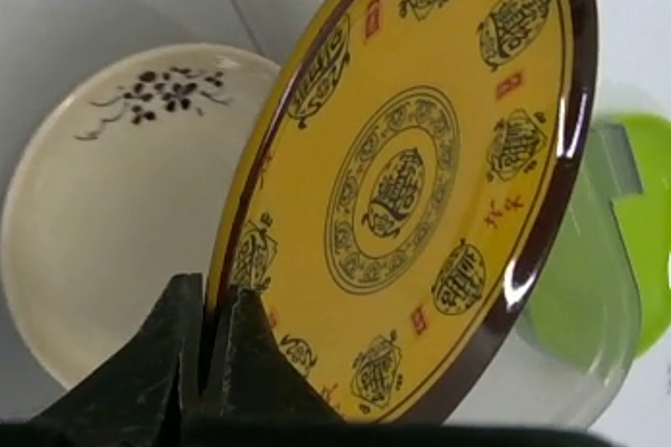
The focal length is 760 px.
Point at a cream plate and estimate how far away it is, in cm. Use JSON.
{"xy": [120, 182], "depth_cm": 30.0}
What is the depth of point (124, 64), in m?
0.282
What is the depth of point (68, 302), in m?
0.297
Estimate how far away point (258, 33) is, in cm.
31.6
